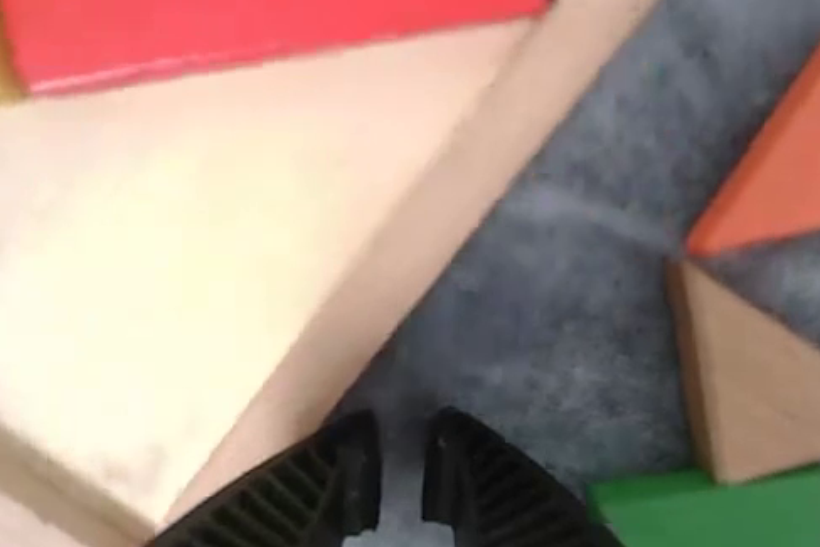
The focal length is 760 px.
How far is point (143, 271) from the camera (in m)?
0.122
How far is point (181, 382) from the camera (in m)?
0.126
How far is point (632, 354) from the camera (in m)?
0.124
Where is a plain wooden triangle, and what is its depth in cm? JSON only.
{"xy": [768, 386], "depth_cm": 11.7}
